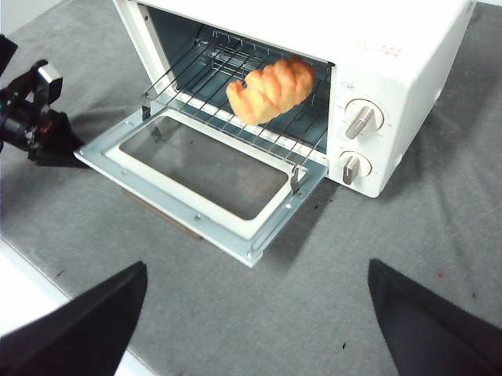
Which direction, left or right, aligns the end effector with the golden-orange bread? -> Right
How far is the fingertip position from the knob at [366, 113]? Round it. -> 23 centimeters
Gripper vs the golden-orange bread in the camera picture: move up or move down to point straight at it? -> Up
What's the range from the camera to the golden-orange bread? Round it. -> 37 centimeters
